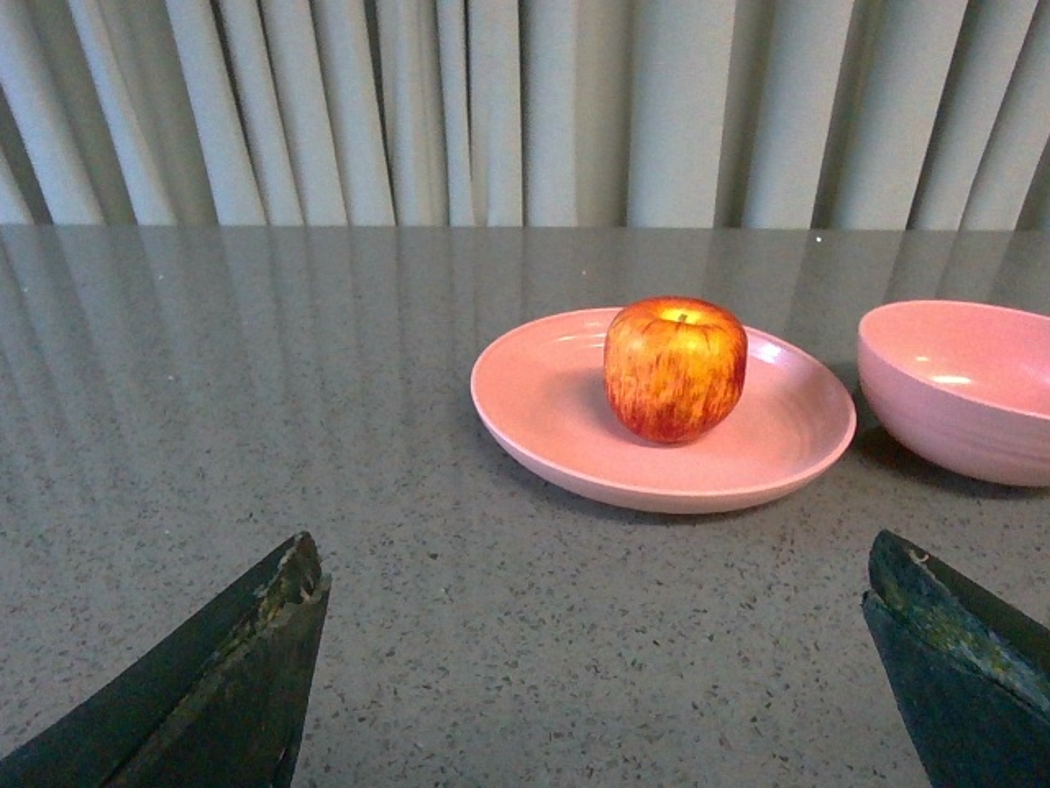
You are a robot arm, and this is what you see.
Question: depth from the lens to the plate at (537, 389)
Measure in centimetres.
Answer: About 37.2 cm.

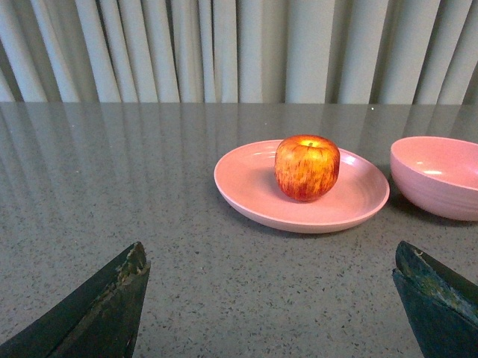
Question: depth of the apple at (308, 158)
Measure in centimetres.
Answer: About 29.2 cm.

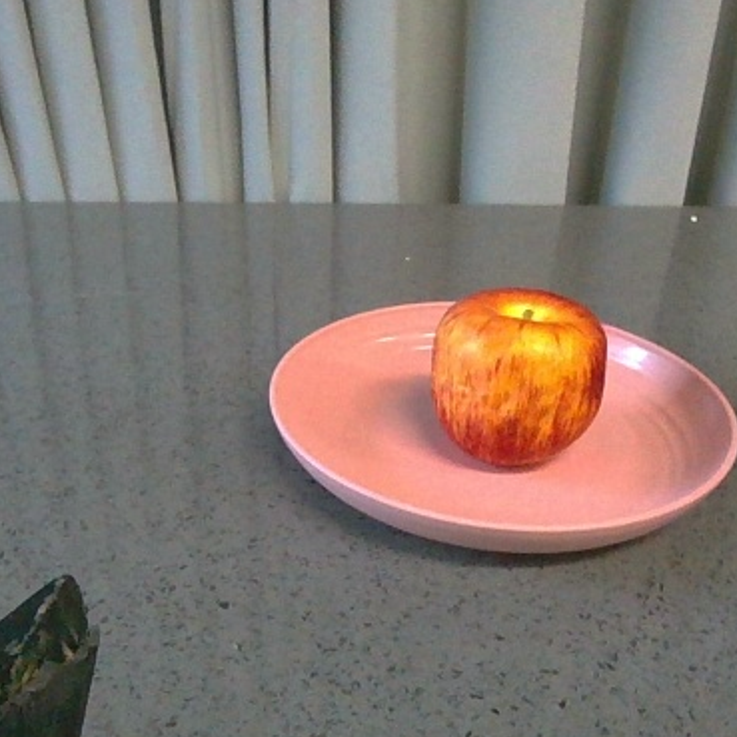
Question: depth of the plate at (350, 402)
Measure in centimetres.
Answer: About 37.3 cm.

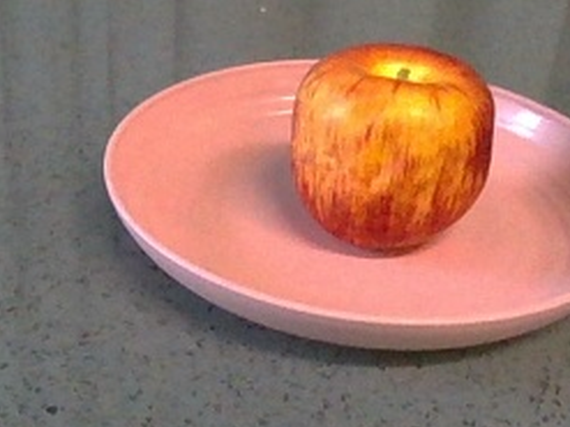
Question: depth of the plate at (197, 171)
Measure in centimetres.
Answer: About 37.2 cm.

